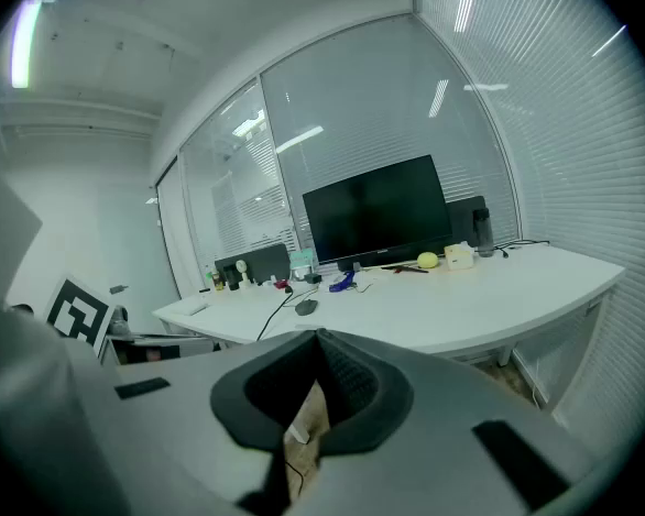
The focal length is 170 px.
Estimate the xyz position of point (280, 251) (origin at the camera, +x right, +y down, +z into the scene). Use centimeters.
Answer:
(-26.9, -4.1, 103.2)

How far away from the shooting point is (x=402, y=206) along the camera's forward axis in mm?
641

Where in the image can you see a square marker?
(75, 310)

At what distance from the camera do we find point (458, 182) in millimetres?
650

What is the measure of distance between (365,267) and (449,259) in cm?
36.9

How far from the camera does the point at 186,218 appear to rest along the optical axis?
1.422 metres

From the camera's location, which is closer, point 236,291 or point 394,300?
point 394,300

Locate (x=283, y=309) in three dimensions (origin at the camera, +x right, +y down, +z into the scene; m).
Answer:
(-0.152, 0.205, 0.630)

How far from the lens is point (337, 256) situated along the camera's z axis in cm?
77.3

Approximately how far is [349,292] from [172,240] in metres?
2.343

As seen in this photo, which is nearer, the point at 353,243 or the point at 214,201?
the point at 353,243

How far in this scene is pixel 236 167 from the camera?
3.610 ft

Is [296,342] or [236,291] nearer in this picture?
[296,342]

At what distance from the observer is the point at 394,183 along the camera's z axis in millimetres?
632

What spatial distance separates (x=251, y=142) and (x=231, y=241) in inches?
31.63

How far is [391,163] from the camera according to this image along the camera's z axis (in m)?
0.749

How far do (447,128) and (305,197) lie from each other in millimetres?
832

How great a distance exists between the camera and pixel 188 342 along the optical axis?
13.5cm
